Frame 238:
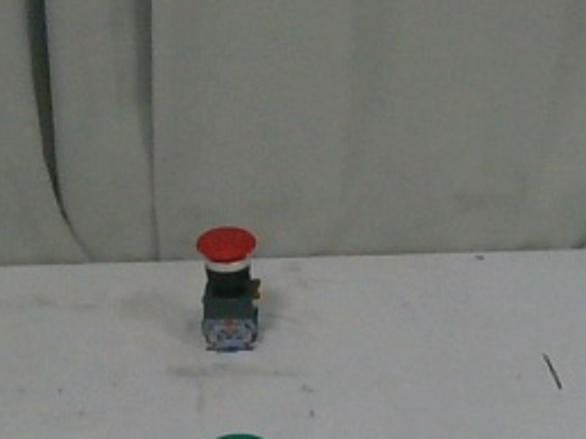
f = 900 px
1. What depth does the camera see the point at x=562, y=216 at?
The camera is 70.3 centimeters from the point at x=562, y=216.
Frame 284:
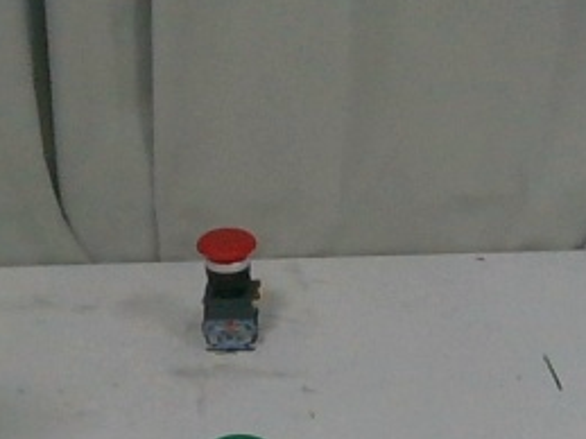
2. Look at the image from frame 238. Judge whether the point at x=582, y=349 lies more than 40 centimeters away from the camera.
Yes
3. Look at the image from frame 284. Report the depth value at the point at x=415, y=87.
Its depth is about 63.6 centimeters.
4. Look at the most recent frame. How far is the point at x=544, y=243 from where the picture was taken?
Close to 71.5 centimeters.
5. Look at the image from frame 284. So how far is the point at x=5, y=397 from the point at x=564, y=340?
I get 36.9 centimeters.
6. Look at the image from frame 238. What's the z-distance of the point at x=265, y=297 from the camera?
Looks like 65.9 centimeters.
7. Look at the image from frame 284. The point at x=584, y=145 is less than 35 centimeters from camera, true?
No
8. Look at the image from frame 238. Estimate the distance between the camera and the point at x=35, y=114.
About 62.5 centimeters.
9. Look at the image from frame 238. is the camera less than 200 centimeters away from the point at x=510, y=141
Yes
